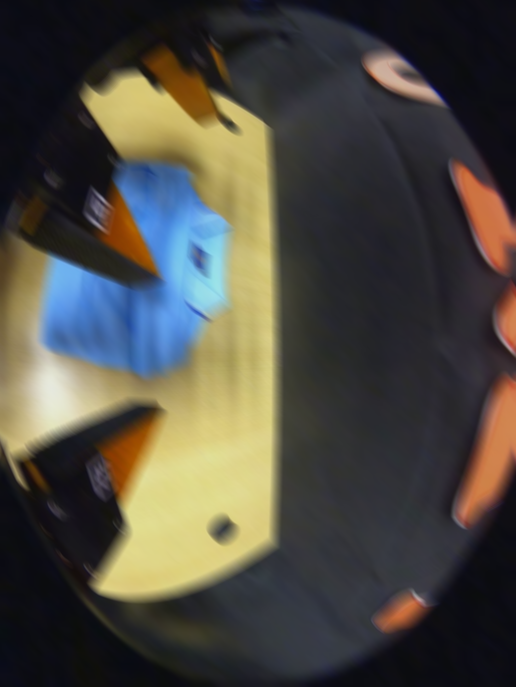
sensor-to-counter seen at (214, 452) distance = 305 mm
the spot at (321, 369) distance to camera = 325 mm
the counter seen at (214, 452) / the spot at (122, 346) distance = 206 mm
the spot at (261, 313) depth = 393 mm
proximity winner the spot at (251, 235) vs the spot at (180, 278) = the spot at (180, 278)
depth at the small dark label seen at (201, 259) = 302 mm
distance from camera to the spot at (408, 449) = 187 mm
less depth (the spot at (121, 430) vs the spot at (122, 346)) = the spot at (121, 430)
